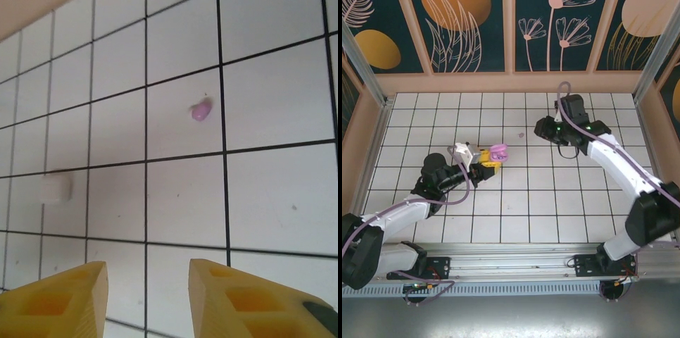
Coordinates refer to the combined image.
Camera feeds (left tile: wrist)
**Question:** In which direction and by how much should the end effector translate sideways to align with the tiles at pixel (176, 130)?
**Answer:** right 3.8 cm

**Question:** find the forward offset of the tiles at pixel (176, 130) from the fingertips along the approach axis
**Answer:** 25.1 cm

